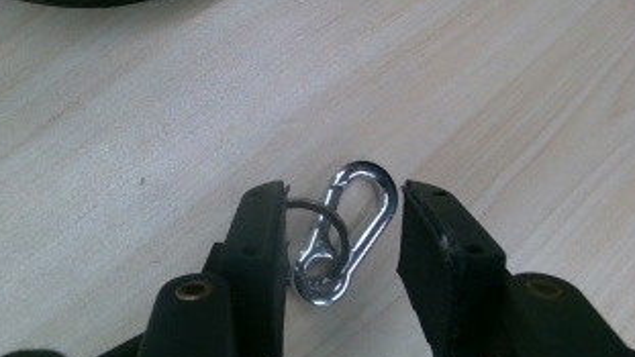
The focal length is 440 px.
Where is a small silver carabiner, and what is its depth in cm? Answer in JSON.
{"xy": [321, 288], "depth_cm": 13.8}
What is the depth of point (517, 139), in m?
0.161
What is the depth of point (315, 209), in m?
0.140
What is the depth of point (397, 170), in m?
0.151
